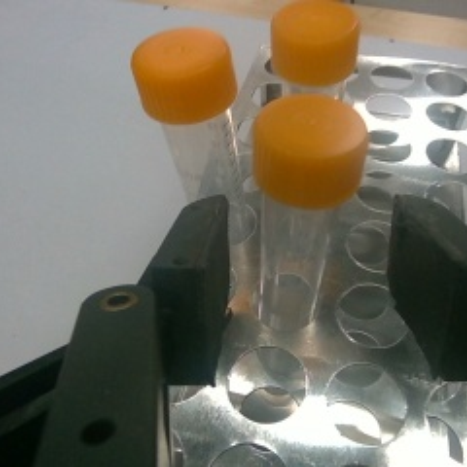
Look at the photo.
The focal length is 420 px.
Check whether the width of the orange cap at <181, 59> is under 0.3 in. No.
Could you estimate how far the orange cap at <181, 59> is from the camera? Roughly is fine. 8 cm.
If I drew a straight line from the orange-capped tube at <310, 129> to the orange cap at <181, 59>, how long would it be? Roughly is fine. 4 cm.
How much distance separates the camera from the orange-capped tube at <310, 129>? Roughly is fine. 7 cm.
